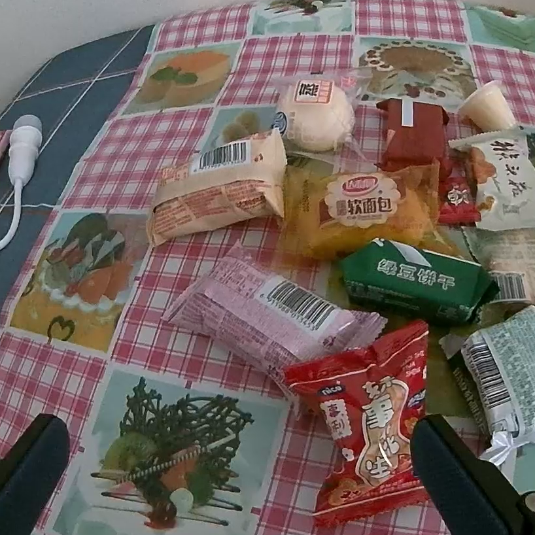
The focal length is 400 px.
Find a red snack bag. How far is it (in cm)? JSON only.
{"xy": [369, 394], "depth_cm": 16.4}
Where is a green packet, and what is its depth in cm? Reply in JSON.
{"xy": [441, 288], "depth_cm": 17.5}
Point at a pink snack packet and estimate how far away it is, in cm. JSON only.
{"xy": [271, 320], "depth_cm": 19.6}
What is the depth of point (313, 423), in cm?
20.3
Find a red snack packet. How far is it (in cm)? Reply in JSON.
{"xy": [416, 140], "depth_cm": 23.9}
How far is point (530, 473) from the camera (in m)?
0.155
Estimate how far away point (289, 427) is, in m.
0.206
